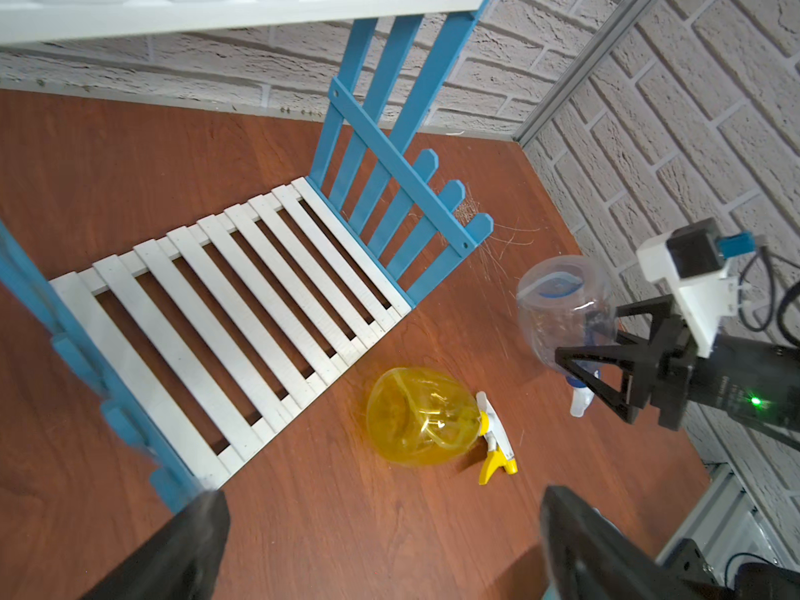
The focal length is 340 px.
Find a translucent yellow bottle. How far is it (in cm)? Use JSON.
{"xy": [423, 417], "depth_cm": 29.9}
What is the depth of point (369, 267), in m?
0.429
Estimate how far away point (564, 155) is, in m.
0.730
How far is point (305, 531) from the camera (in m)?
0.300
